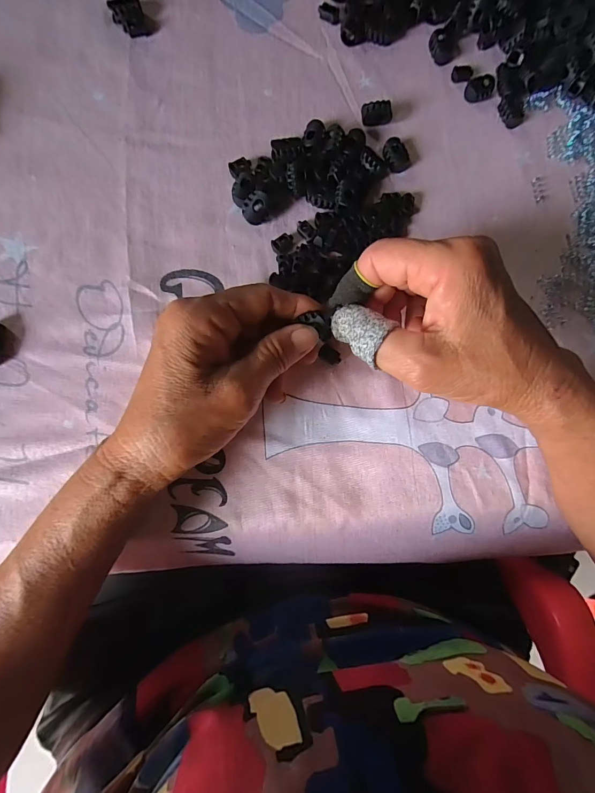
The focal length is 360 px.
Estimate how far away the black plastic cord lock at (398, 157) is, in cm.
26.9
